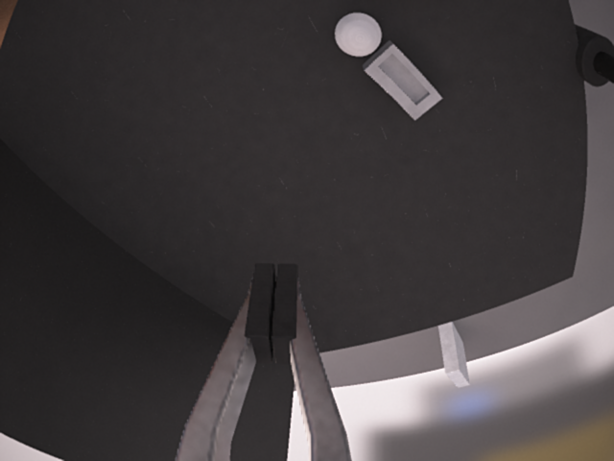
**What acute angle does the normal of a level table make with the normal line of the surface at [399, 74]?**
about 0°

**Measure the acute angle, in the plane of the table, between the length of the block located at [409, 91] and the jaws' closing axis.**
about 38°

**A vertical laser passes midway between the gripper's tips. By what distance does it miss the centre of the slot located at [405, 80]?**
about 12 cm

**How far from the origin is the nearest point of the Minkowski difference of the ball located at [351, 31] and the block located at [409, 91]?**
about 1 cm

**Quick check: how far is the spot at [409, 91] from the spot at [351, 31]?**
about 13 cm

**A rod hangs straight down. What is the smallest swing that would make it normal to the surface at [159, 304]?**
about 90°

